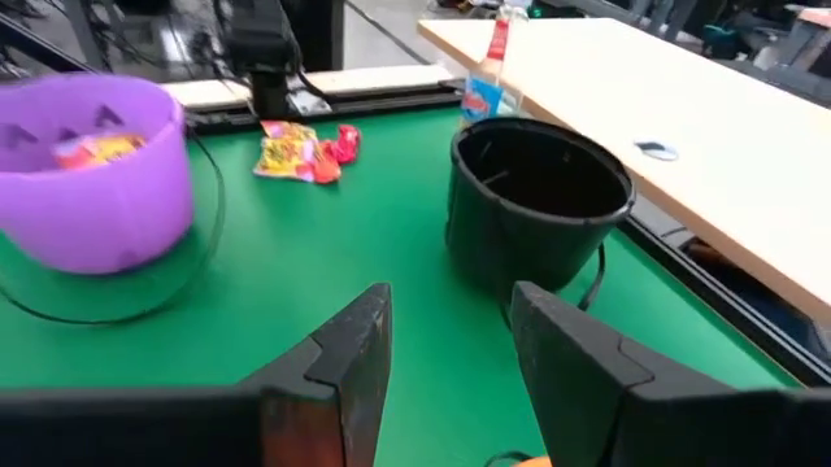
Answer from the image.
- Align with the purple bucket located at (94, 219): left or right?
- left
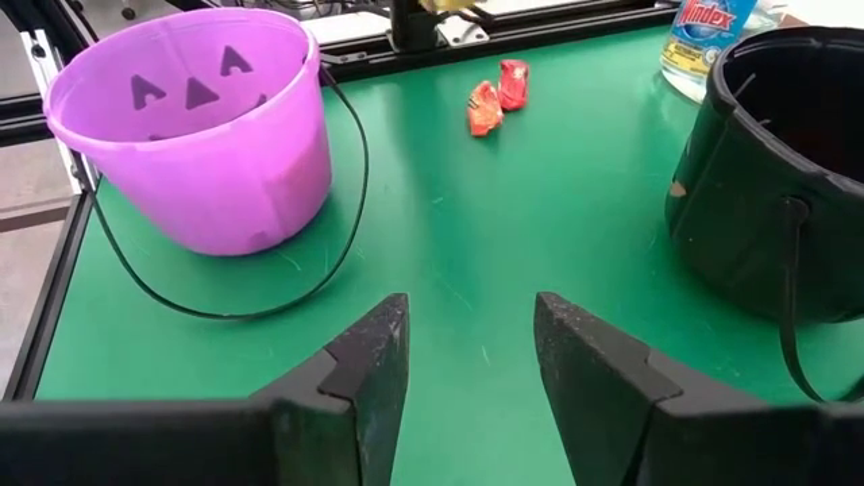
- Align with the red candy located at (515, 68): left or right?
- right
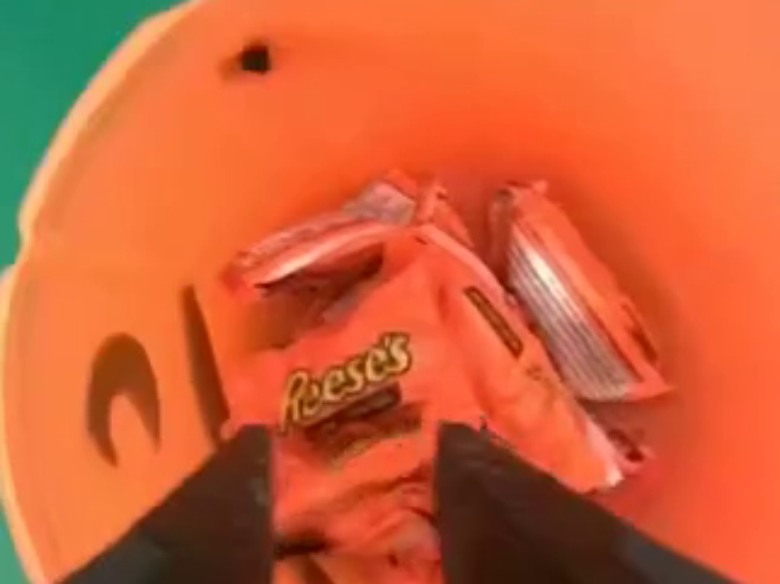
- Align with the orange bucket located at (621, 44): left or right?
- right
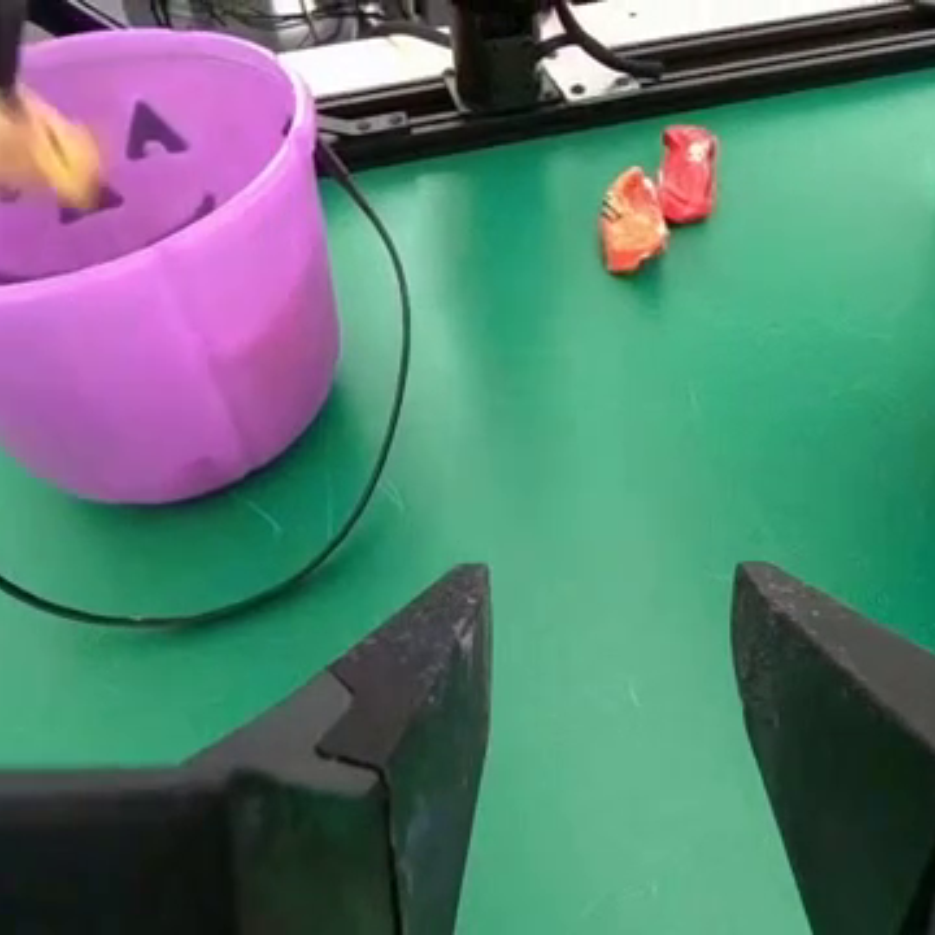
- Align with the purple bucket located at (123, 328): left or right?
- left
